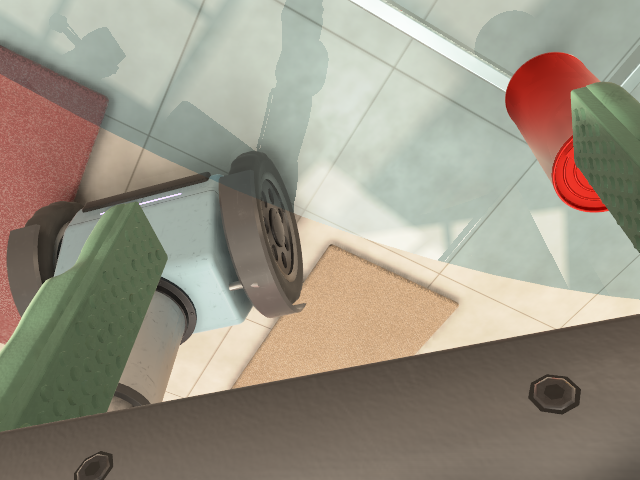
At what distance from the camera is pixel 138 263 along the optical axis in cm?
14.8

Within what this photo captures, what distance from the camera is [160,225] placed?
115.2 centimetres

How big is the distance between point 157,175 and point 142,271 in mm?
1295

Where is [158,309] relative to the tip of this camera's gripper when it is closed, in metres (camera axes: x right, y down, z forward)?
(-0.298, 0.140, 0.902)

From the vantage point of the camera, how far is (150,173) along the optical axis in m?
1.387

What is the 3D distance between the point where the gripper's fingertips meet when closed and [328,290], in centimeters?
140.4

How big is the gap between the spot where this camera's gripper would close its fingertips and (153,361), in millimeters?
896

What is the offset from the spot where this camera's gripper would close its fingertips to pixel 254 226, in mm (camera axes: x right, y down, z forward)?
(-128, -10, 923)

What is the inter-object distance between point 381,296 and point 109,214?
142.8 cm

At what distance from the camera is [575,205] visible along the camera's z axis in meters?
0.415

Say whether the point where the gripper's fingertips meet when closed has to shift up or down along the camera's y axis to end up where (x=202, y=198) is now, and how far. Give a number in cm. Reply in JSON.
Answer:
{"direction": "up", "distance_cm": 6.7}

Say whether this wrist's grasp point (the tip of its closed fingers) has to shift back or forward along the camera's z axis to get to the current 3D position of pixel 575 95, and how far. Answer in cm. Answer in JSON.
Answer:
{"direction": "back", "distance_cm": 1.8}

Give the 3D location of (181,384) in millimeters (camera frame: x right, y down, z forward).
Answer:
(-426, 444, 1803)

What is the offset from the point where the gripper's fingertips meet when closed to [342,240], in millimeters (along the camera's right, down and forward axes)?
(49, 16, 1331)

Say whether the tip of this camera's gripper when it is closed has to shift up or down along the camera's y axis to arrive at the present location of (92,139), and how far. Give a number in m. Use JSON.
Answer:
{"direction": "up", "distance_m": 0.210}

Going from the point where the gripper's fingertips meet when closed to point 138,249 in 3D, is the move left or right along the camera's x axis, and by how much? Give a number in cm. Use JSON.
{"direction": "left", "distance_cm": 5.4}

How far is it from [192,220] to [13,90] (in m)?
0.506

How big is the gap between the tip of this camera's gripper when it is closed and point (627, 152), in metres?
0.065

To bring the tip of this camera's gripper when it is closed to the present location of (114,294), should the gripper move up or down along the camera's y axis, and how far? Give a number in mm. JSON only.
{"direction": "down", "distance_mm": 28}

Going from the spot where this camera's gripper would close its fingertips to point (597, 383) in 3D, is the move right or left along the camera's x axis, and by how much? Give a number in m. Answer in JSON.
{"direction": "right", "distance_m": 0.019}
